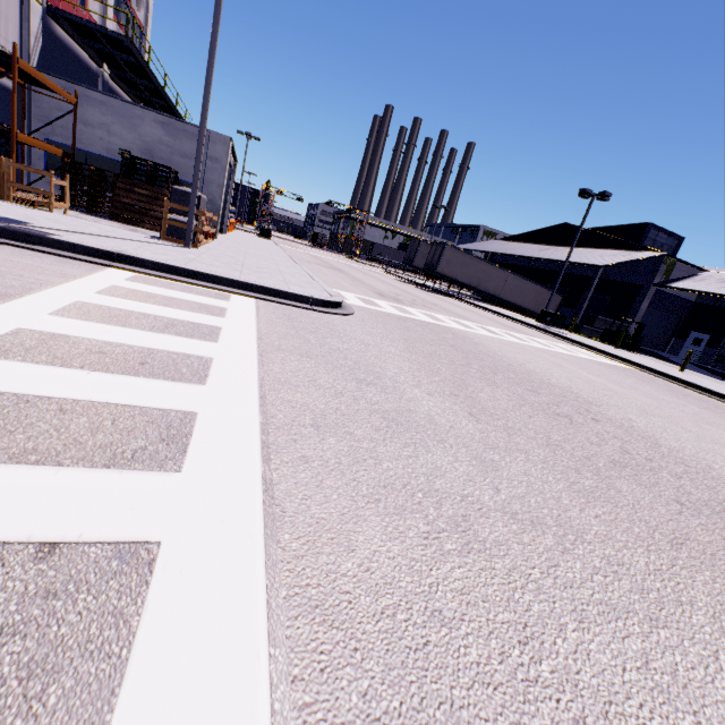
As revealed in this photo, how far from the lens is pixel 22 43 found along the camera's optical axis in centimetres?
1477

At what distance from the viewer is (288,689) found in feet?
4.59

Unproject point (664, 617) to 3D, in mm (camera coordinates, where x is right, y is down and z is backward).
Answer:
(1914, 1620, -2299)

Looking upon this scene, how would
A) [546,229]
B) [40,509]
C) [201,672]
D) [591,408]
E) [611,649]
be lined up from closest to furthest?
[201,672] → [40,509] → [611,649] → [591,408] → [546,229]

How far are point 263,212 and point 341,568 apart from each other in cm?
6868

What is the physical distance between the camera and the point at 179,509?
2078 mm

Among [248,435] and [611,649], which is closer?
[611,649]

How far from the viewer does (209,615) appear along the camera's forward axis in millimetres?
1576

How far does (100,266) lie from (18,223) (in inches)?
98.2

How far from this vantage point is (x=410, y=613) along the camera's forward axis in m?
1.85

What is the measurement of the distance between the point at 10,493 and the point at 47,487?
142 millimetres

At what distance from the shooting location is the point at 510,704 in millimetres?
1567

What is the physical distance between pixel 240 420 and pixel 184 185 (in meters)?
19.5

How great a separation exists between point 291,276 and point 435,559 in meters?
11.2

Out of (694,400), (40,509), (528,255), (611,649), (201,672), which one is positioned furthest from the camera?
(528,255)

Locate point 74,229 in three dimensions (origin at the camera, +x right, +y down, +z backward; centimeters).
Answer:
(-731, -338, -920)

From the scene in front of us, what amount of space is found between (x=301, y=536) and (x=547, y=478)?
9.06 ft

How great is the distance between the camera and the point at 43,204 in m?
13.0

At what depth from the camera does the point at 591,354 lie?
18.2 m

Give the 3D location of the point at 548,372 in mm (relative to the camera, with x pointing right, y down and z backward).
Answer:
(5024, 260, -9773)

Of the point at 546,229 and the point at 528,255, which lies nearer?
the point at 528,255

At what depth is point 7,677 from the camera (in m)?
1.22

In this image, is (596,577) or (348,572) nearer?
(348,572)
